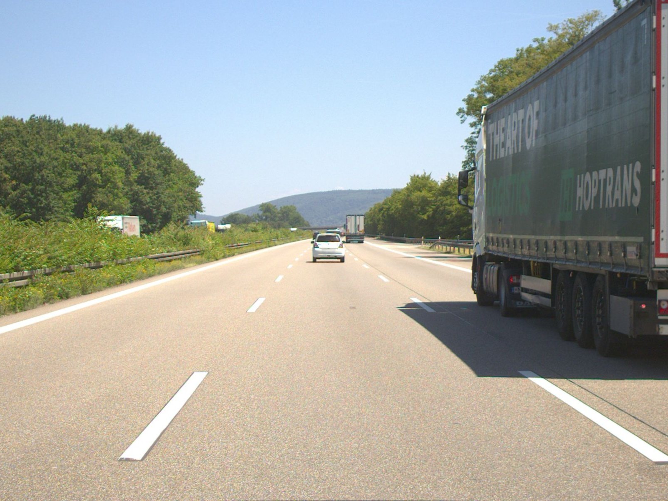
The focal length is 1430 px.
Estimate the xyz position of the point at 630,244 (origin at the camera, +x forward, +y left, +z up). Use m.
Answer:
(15.86, -3.29, 0.07)

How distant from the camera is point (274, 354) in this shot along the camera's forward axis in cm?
1809

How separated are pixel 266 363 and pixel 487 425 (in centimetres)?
580

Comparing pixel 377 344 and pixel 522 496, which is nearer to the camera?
pixel 522 496

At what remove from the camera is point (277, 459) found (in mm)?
9751

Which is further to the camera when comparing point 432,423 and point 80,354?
point 80,354

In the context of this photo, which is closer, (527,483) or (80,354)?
(527,483)

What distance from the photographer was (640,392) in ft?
44.9

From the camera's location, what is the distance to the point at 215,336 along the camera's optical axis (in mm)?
20842

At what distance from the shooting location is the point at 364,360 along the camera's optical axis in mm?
17158

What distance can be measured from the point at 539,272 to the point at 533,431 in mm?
13100

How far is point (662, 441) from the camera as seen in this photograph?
10.6 m

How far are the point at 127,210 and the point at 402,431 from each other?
39.7 m

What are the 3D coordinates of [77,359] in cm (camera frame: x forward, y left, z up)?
(1725, 309, -130)

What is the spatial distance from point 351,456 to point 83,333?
41.7ft

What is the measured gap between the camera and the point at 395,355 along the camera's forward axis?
58.8ft

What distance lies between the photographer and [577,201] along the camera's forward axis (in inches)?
766

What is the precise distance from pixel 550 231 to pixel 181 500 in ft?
47.0

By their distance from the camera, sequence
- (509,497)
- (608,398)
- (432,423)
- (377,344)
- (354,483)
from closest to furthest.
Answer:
(509,497) → (354,483) → (432,423) → (608,398) → (377,344)

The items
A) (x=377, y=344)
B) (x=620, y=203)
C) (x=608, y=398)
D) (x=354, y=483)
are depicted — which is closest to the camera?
(x=354, y=483)

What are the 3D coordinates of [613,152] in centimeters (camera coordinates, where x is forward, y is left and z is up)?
(1704, -334, 116)

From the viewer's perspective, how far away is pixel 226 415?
12047 mm

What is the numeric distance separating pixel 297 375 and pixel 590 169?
5439mm
